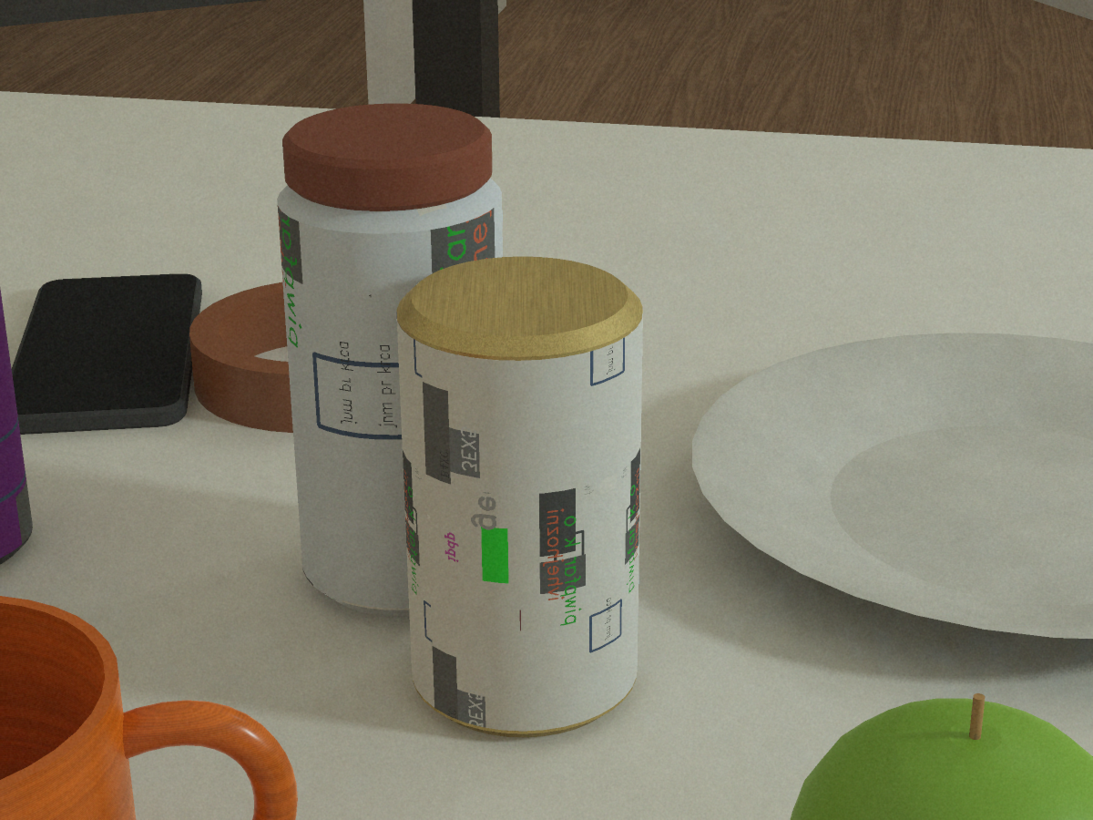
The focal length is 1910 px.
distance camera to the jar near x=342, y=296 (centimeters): 54.7
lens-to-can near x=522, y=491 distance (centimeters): 49.9
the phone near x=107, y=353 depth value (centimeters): 76.5
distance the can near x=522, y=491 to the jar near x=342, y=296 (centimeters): 8.9
